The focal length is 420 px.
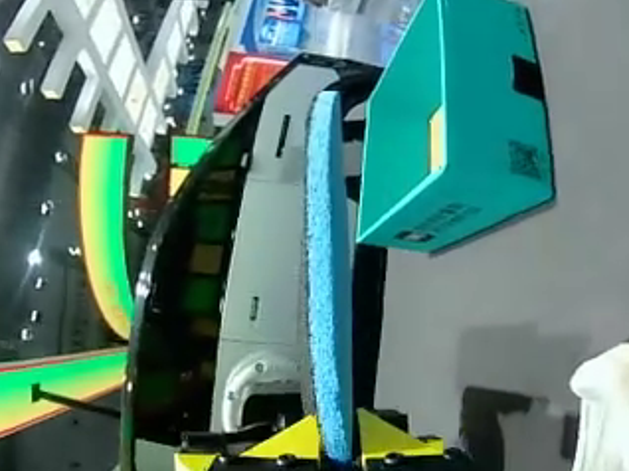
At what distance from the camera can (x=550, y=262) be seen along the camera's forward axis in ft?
1.308

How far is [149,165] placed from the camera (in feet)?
22.410

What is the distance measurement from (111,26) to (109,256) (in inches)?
160.60

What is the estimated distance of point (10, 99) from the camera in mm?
4567

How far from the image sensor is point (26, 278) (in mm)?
5281

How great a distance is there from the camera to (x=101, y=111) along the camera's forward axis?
6671mm

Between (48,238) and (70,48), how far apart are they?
3.082 m

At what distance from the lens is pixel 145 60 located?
6.887 metres

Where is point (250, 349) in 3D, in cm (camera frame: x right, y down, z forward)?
(-40.1, 69.3, 249.3)

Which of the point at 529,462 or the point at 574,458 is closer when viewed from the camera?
the point at 574,458

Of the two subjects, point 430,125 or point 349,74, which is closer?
point 430,125

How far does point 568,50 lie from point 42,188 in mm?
6858

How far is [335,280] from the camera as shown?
9.9 centimetres

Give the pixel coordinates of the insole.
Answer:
[325,264]

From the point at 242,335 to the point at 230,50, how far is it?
6.035 metres

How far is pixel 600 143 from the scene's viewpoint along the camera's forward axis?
335mm

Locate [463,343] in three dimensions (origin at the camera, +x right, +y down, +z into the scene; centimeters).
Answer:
(21.7, 15.6, 57.0)

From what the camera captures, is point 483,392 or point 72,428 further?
point 72,428
